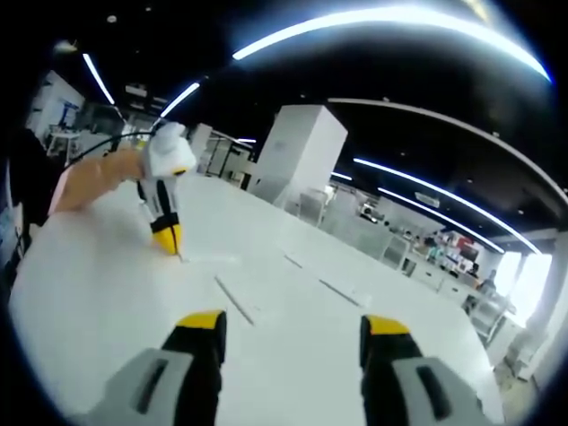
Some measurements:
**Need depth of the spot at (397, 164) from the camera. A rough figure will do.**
I'd estimate 395 cm.

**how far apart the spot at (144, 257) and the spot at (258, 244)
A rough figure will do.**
~31 cm

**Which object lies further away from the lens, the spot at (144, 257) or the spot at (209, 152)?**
The spot at (209, 152), by depth.

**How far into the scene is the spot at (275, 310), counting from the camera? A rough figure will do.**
It's roughly 24 cm from the lens.

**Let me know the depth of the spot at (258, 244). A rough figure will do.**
Close to 50 cm.

